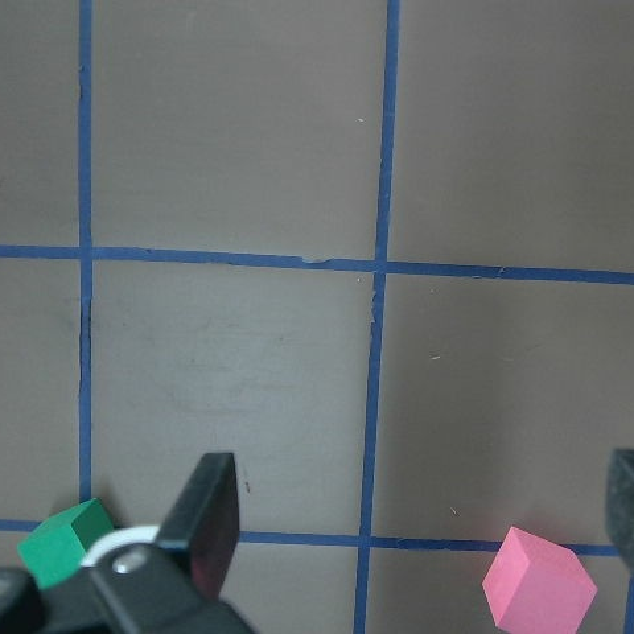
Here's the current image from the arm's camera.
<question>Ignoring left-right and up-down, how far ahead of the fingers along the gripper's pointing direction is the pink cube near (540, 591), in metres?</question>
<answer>0.274 metres</answer>
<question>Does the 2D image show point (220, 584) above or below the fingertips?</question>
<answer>below</answer>
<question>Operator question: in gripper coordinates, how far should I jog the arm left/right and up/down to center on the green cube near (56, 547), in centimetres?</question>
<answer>26.2 centimetres to the left; 20.0 centimetres down</answer>
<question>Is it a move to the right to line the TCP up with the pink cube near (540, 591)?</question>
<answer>yes</answer>
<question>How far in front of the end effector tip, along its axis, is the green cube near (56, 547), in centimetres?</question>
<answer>27.0 centimetres</answer>
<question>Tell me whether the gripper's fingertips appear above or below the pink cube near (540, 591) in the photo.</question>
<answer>above</answer>
